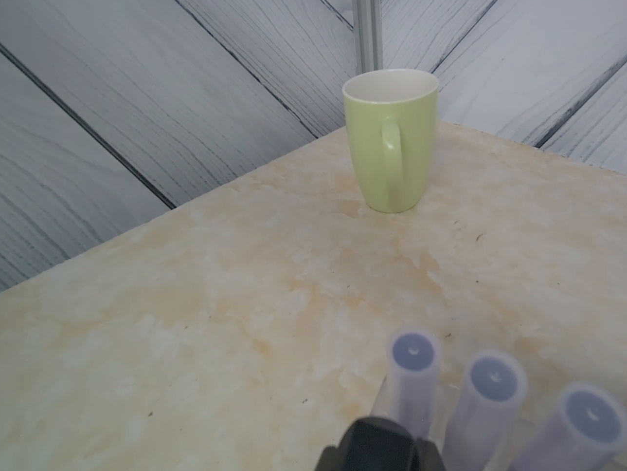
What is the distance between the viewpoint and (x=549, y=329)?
18.8 cm

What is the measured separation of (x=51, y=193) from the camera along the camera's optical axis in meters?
0.367

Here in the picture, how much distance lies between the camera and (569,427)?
0.071m

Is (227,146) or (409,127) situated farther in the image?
(227,146)

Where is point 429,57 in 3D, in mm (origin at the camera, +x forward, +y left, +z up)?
(426, -155, 215)

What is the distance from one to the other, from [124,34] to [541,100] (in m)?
0.426

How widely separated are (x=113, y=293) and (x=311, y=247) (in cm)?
16.4

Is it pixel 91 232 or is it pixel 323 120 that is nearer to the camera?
pixel 91 232

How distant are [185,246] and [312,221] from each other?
11.9 cm

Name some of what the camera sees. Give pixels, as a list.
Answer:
- lilac lipsticks (489, 409)

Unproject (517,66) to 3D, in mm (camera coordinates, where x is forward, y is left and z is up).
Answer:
(346, -228, 174)

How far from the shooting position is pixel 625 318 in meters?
0.181

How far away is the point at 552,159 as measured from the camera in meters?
0.327

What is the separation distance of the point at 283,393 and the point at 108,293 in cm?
18.4

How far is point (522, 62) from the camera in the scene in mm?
340

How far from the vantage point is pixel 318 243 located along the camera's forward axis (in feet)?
0.970

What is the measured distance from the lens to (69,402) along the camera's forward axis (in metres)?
0.229

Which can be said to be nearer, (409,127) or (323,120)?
(409,127)
